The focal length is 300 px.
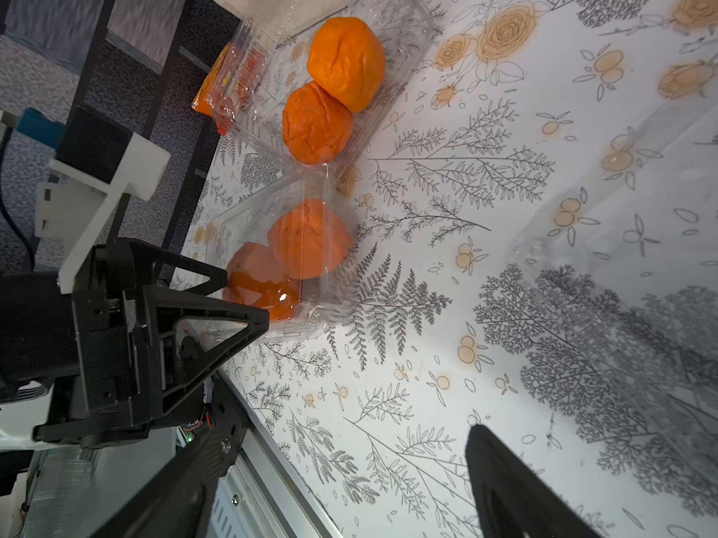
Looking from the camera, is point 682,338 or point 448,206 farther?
point 448,206

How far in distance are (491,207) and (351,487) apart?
0.220 meters

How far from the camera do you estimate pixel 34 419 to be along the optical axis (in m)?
0.237

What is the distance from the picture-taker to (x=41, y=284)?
14.5 cm

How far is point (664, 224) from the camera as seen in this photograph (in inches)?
6.39

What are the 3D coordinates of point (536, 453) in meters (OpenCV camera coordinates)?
(0.096, 0.095, 0.172)

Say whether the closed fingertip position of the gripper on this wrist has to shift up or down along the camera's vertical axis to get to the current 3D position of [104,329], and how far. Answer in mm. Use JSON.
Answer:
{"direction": "up", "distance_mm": 24}

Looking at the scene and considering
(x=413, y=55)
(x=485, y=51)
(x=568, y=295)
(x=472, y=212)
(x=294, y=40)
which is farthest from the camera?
(x=294, y=40)

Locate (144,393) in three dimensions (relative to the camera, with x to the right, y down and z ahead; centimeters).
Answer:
(-10.9, 5.9, 14.5)

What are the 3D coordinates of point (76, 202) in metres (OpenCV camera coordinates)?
(-0.152, -0.033, 0.151)

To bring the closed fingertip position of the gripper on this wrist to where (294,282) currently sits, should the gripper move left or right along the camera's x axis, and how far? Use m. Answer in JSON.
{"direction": "left", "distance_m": 0.045}

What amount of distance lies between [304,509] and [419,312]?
18.6cm

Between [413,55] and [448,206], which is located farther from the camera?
[413,55]

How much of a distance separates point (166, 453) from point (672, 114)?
0.588m

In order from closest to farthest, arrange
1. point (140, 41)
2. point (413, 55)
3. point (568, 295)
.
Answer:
point (568, 295)
point (413, 55)
point (140, 41)

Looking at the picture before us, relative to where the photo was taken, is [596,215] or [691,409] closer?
[691,409]

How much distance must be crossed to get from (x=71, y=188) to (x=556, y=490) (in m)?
0.295

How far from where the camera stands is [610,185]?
0.179 meters

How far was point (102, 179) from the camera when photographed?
15.0 centimetres

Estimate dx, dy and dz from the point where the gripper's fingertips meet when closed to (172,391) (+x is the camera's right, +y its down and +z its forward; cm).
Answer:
(-9.5, 1.0, 6.1)

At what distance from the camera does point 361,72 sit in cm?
25.3

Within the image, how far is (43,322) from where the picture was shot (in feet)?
0.470

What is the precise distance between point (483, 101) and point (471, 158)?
0.141 feet

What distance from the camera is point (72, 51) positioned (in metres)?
0.421

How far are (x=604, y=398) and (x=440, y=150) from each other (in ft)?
0.605

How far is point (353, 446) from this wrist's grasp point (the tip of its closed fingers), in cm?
16.4

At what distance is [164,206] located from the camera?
1.817ft
